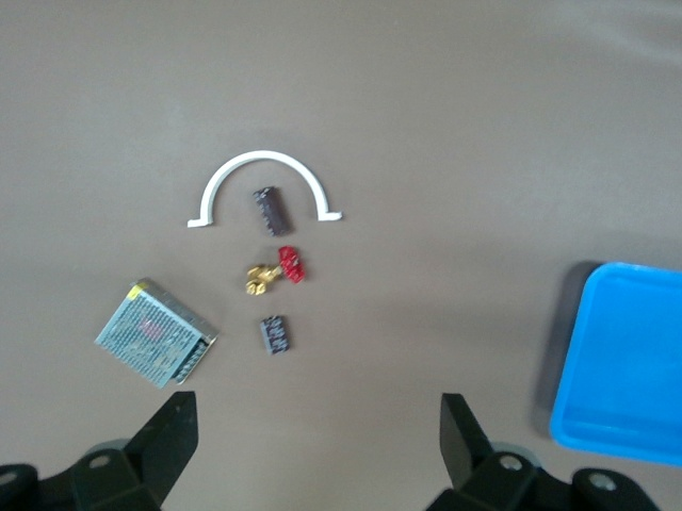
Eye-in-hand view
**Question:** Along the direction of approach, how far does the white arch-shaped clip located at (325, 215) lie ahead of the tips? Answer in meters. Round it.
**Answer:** Estimated 0.38 meters.

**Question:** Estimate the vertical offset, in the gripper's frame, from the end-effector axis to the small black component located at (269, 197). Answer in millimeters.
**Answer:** Move 110 millimeters up.

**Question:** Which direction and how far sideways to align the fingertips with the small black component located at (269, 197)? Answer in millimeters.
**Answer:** 87 millimeters left.

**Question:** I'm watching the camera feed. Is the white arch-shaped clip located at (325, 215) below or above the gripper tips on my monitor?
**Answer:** In the image, the white arch-shaped clip located at (325, 215) is above the gripper tips.

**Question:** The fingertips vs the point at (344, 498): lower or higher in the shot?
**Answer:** In the shot, the fingertips appear higher than the point at (344, 498).

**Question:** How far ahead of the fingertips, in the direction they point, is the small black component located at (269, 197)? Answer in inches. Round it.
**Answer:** Still 15 inches.

